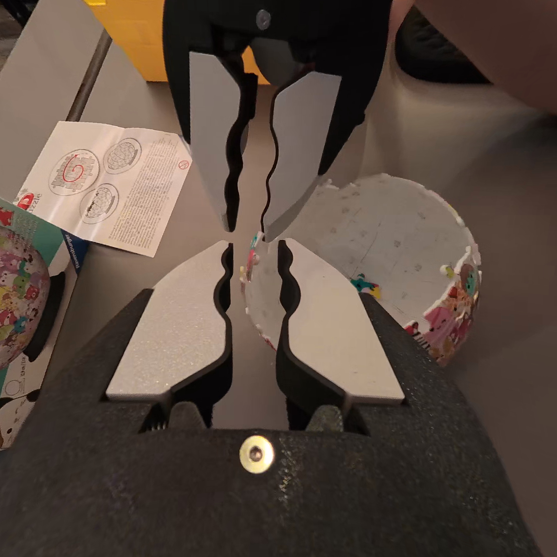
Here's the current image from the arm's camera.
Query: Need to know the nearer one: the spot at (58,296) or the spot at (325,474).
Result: The nearer one is the spot at (325,474).
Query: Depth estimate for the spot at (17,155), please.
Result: It's roughly 12.7 inches from the lens.
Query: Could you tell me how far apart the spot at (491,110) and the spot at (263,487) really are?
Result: About 14.4 inches, straight-line.
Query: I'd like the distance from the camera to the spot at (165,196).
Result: The spot at (165,196) sits about 11.2 inches away.
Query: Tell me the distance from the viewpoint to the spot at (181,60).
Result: Depth: 4.5 inches.
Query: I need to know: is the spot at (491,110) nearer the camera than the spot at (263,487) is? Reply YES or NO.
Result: NO.
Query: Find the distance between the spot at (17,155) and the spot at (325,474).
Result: I get 19.0 inches.
